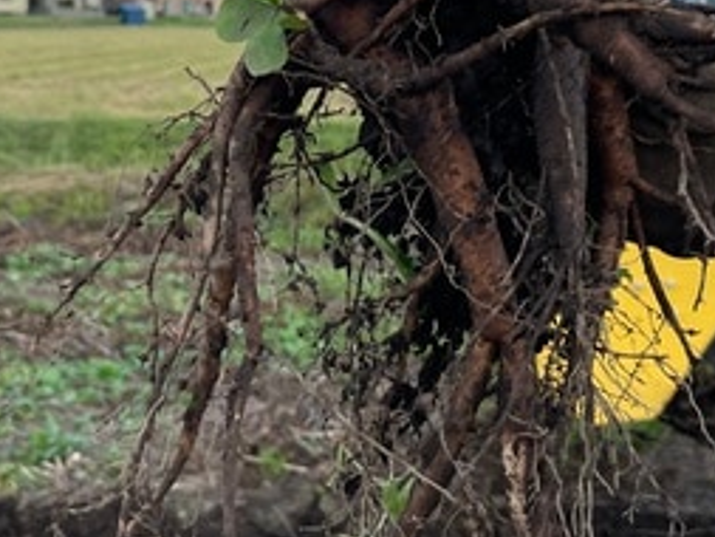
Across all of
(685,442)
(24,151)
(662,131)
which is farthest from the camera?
(24,151)

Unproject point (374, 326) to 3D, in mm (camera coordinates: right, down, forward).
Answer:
(25, 82, 2197)

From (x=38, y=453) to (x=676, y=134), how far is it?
2922mm

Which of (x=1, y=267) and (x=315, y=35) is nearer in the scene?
(x=315, y=35)

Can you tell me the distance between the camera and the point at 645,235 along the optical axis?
204cm

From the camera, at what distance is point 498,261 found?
194 cm

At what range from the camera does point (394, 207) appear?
7.03 feet

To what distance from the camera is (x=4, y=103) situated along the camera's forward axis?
19662 millimetres

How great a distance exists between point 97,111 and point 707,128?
17.2 meters

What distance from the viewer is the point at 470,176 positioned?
1936mm

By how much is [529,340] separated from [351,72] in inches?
16.1

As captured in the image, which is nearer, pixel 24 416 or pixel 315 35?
pixel 315 35

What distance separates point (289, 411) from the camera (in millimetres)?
4799

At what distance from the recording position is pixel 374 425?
2.24 m

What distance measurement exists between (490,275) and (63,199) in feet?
25.4

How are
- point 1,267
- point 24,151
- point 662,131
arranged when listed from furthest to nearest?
1. point 24,151
2. point 1,267
3. point 662,131

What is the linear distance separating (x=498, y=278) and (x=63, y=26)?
207 ft

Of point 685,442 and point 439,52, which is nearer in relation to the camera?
point 439,52

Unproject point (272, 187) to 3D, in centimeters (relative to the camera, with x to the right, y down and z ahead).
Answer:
(-12, -12, 220)

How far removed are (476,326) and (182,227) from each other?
0.49 meters

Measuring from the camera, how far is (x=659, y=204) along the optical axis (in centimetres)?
200

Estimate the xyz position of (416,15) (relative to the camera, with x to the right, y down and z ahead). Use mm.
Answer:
(78, -332, 1977)

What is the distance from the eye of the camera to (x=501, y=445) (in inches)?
76.4
